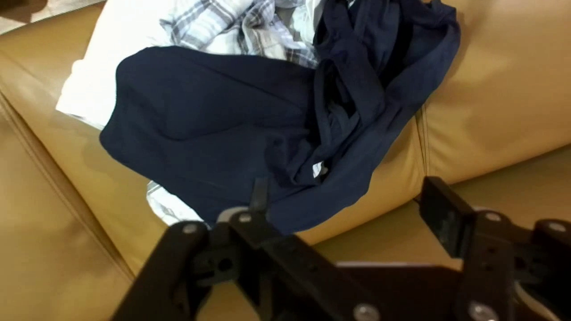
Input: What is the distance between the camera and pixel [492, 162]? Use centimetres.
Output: The range from the camera to pixel [492, 162] is 64.6 centimetres.
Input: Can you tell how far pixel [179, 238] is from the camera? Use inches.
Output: The distance from the camera to pixel [179, 238] is 4.2 inches.
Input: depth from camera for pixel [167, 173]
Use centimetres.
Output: Pixel [167, 173] sits 36.8 centimetres from the camera.
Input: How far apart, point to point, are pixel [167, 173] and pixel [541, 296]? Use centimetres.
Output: The 3D distance between pixel [167, 173] and pixel [541, 296] comes to 34.0 centimetres.
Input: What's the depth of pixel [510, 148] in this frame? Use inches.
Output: The distance between the lens and pixel [510, 148] is 25.1 inches.
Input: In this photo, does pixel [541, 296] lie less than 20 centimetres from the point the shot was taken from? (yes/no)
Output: yes
